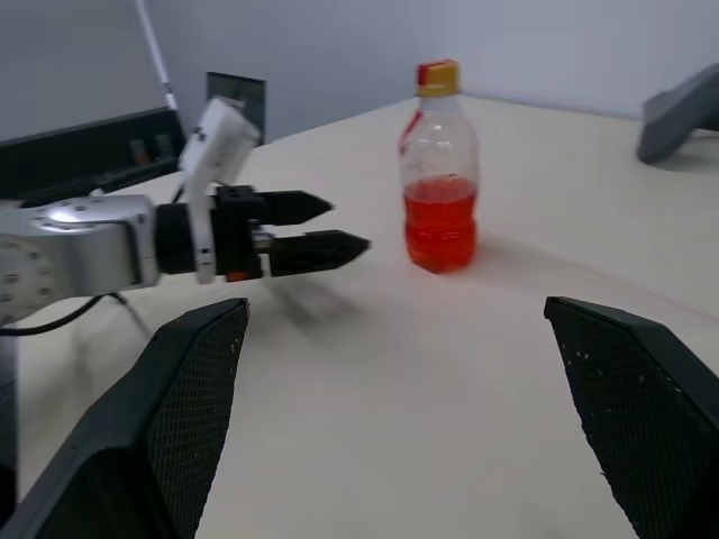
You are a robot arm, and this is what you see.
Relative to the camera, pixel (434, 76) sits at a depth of 32.0 centimetres.
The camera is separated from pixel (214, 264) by 30.7 centimetres.
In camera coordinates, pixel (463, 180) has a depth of 34.9 centimetres.
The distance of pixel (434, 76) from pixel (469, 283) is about 16.8 centimetres.
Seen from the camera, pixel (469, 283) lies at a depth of 38.1 centimetres.
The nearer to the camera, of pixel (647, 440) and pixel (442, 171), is pixel (647, 440).
